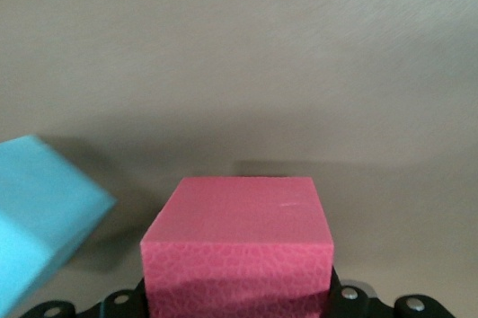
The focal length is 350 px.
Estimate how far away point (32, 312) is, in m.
0.10
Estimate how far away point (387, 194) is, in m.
0.20
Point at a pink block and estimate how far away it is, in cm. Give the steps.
Pixel: (239, 247)
Endpoints: (143, 261), (331, 261)
Size in pixels = 331 - 143 = 188 px
Actual size ≈ 6.1 cm
Distance from the camera = focal length · actual size / size in pixels = 350 · 6.1 / 188 = 11.4 cm
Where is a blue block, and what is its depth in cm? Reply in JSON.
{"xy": [41, 206], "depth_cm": 16.3}
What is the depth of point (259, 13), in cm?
18.1
